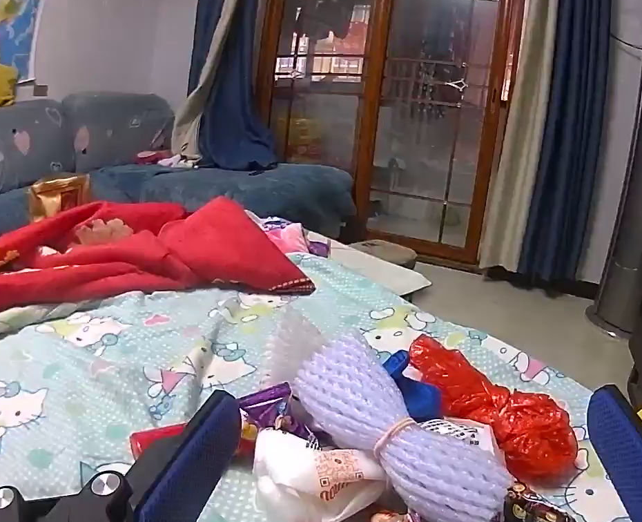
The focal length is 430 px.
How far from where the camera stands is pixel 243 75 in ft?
8.479

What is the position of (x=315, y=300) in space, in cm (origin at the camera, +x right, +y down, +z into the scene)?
(-0.8, 5.1, 55.3)

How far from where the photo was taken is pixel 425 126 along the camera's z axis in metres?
2.471

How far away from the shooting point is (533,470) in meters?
0.243

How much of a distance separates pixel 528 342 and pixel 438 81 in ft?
5.408

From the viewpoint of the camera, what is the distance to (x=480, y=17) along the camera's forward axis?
212.1 cm

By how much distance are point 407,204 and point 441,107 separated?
0.658 meters

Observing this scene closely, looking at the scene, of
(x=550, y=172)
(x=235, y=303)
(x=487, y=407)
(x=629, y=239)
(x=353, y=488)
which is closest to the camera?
(x=353, y=488)

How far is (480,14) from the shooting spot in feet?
6.940

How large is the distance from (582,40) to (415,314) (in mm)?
1946

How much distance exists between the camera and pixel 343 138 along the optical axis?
2.701 meters

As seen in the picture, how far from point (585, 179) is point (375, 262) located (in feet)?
4.606

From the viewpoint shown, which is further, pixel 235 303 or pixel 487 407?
pixel 235 303

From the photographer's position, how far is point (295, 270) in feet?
1.874

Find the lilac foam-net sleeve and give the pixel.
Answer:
(403, 436)

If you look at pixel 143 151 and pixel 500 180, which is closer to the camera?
pixel 500 180

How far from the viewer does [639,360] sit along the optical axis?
1078 mm

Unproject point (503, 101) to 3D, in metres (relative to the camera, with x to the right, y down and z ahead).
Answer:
(0.995, -0.927, 2.133)
